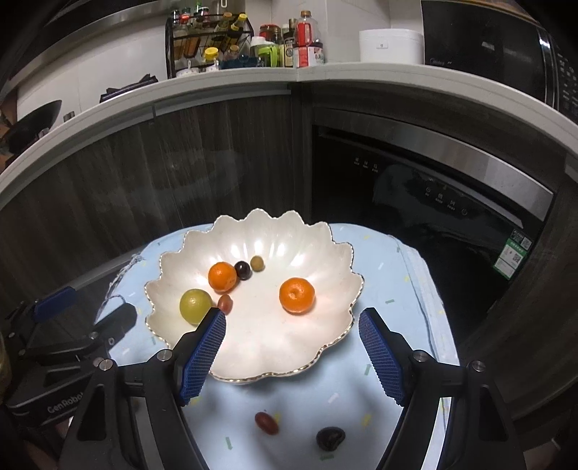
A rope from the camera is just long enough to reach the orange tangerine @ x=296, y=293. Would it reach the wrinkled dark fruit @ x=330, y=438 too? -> Yes
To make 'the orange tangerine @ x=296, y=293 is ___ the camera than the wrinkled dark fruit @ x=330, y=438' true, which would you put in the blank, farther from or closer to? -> Farther from
